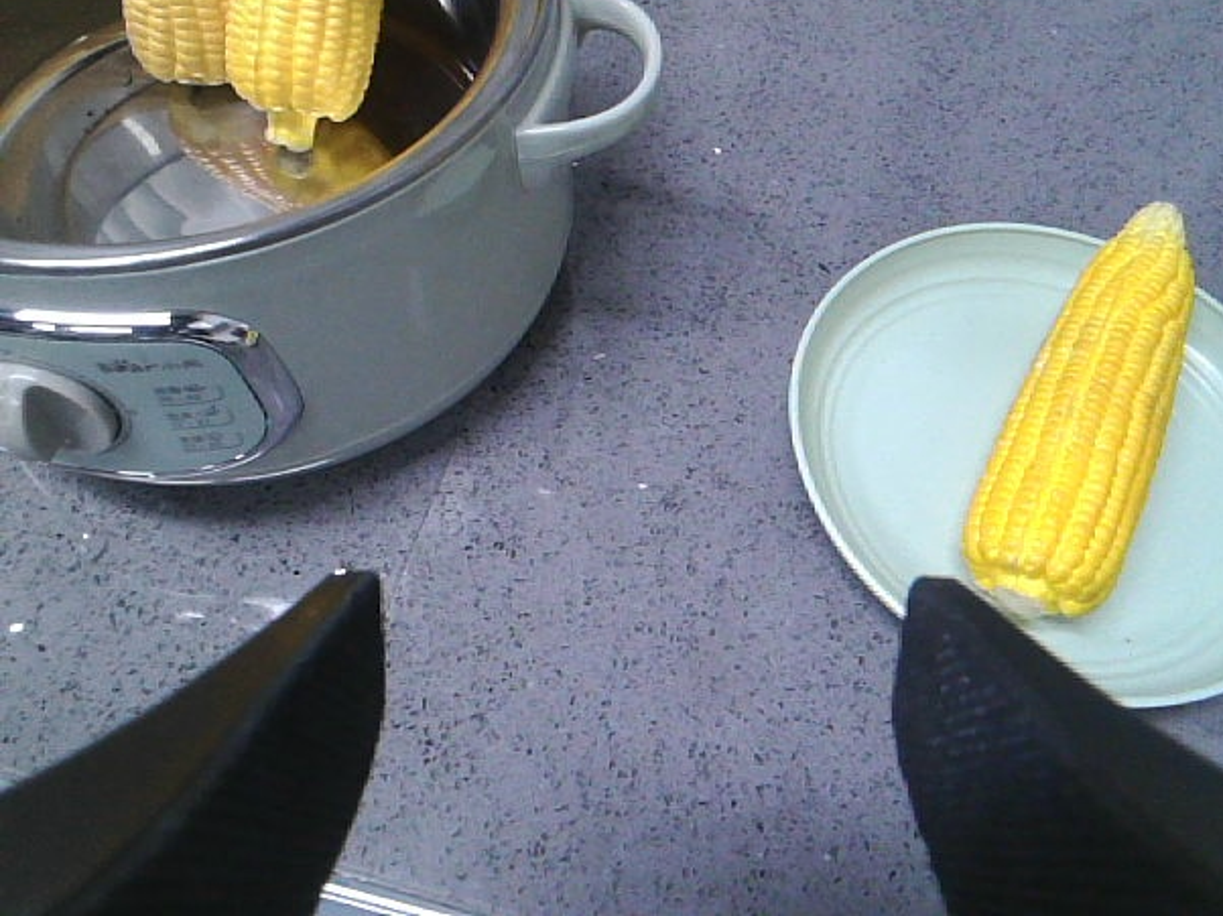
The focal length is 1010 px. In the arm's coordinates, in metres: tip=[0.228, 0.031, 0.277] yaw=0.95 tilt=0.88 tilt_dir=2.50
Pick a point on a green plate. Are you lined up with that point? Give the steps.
Green plate: at (894, 390)
Spot straight below the gripper: (609, 845)
Offset right in the picture ≈ 0.106 m
Offset up in the picture ≈ 0.164 m
Picture right, in the arm's axes = (cos(yaw), sin(yaw)) = (cos(0.95), sin(0.95)) = (0.582, 0.813)
Picture up, in the arm's axes = (-sin(yaw), cos(yaw)) = (-0.813, 0.582)
Move = offset right × picture right + offset up × picture up = 0.106 × (0.582, 0.813) + 0.164 × (-0.813, 0.582) = (-0.072, 0.182) m
New position = tip + move = (0.228, 0.031) + (-0.072, 0.182) = (0.156, 0.213) m
Length of the move = √((-0.072)² + 0.182²) = 0.196 m
Lined up (within 0.02 m)? 0.196 ≥ 0.02, so no
